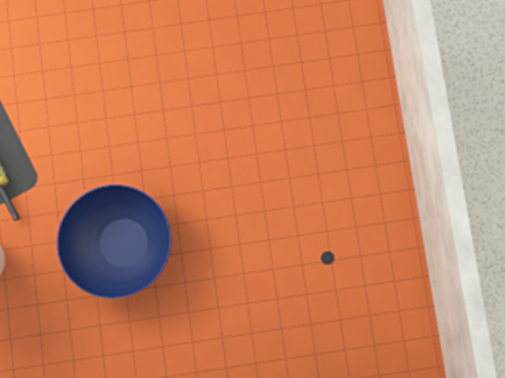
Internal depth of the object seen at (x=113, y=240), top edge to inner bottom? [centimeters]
5.5
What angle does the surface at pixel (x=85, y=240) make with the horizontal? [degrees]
36
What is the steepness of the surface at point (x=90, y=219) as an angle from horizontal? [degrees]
40
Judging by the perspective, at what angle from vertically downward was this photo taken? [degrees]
8
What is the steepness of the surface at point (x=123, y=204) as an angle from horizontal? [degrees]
39
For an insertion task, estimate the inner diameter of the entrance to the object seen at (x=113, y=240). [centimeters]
14.7
